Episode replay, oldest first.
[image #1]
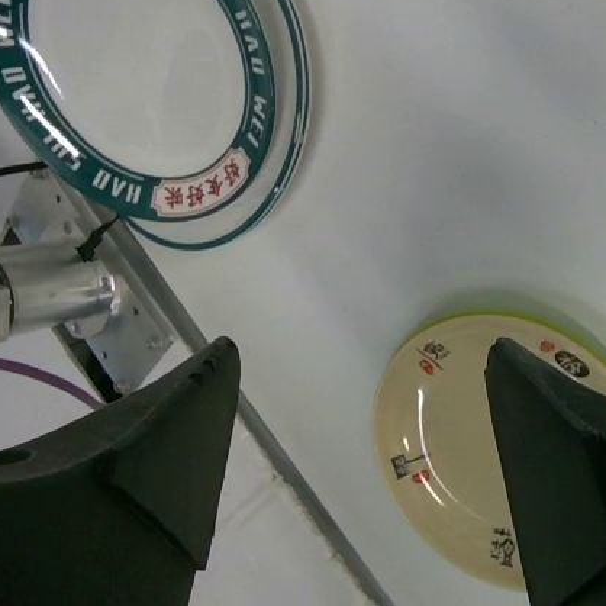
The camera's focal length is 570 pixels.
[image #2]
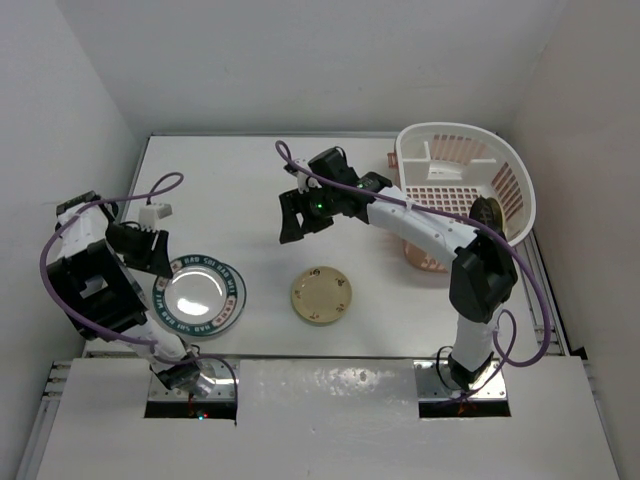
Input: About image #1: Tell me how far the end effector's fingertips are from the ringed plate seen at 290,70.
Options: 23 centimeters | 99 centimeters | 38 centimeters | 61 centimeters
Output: 23 centimeters
